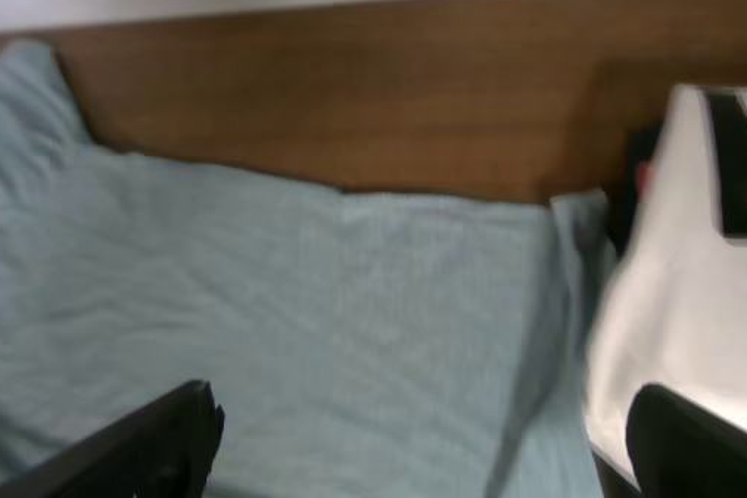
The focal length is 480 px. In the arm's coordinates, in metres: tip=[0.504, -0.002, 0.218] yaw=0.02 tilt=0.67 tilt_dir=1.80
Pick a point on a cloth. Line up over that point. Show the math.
Cloth: pixel (373, 314)
Spot straight below the gripper: (477, 361)
Error right in the picture ≈ -0.070 m
Error up in the picture ≈ 0.029 m
Picture right, in the arm's axes = (cos(yaw), sin(yaw)) = (cos(0.02), sin(0.02)) = (1.000, 0.020)
Picture up, in the arm's axes = (-sin(yaw), cos(yaw)) = (-0.020, 1.000)
Move = error right · picture right + error up · picture up = -0.070 · (1.000, 0.020) + 0.029 · (-0.020, 1.000) = (-0.071, 0.028) m
Target = tip + move = (0.504, -0.002) + (-0.071, 0.028) = (0.433, 0.026) m
Length of the move = √((-0.071)² + 0.028²) = 0.076 m
Already lined up (within 0.02 m)? 0.076 ≥ 0.02, so no
